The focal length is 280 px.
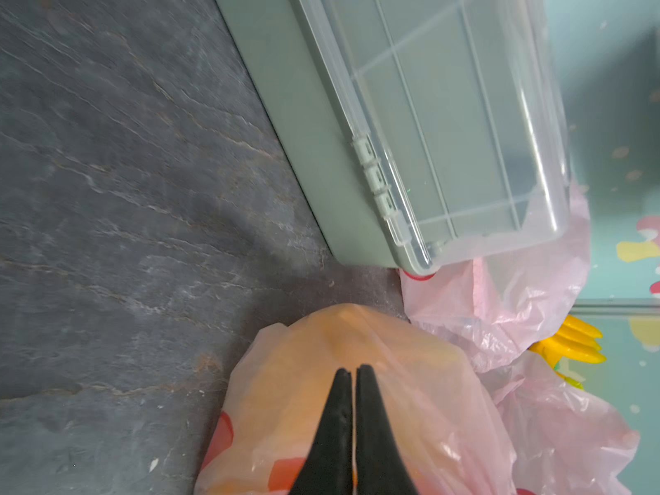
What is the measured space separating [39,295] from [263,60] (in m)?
0.22

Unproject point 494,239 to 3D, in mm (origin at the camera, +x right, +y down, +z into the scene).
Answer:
(120, -6, 192)

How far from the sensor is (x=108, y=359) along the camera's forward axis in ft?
0.59

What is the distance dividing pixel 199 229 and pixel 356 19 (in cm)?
17.8

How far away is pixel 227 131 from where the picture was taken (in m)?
0.25

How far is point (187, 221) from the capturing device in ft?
0.71

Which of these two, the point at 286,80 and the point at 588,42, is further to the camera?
the point at 588,42

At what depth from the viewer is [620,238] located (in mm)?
567

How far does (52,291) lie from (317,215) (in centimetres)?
19.8

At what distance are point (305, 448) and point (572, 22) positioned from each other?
55.8cm

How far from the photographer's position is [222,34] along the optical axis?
0.26 metres

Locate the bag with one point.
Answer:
(292, 376)

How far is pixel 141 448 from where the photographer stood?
0.606 feet

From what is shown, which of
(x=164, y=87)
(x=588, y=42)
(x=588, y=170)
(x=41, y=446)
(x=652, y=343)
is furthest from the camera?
(x=652, y=343)

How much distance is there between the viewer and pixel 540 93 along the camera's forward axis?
0.492ft

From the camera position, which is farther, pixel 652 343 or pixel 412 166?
pixel 652 343

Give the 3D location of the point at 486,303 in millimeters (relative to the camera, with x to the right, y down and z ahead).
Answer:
(166, 55, 282)

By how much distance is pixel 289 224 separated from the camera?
28.2 centimetres
